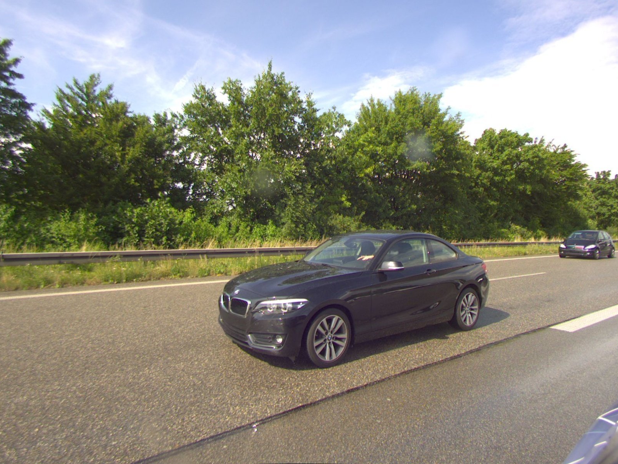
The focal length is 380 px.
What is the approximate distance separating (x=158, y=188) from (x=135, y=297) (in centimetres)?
1147

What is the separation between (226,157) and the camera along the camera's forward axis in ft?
72.3

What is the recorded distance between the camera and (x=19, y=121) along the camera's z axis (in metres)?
12.6

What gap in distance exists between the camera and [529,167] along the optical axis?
29780mm

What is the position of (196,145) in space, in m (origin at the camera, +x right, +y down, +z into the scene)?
(-5.65, -4.20, 19.18)

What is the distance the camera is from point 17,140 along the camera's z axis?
13.0m

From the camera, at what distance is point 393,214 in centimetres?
2344

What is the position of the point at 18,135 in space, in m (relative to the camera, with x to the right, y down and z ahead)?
(-10.00, -3.17, 12.97)

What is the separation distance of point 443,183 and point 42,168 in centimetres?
2156

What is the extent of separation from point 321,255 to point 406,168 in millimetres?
17472

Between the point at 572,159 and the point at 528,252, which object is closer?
the point at 528,252

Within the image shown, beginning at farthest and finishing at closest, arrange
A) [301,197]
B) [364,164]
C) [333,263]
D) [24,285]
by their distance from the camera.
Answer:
1. [364,164]
2. [301,197]
3. [24,285]
4. [333,263]

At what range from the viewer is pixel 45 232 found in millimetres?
12136

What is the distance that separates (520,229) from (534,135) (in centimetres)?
736

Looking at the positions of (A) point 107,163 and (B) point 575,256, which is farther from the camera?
(B) point 575,256

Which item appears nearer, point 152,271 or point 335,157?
point 152,271

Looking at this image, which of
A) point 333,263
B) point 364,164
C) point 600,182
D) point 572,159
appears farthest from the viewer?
point 600,182

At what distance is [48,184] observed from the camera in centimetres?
1386

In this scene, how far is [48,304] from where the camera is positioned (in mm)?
7002

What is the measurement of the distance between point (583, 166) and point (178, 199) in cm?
3481

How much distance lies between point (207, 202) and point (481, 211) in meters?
21.1

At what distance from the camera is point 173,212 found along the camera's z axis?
53.2 feet

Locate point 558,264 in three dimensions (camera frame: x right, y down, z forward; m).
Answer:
(10.42, 1.32, 16.25)
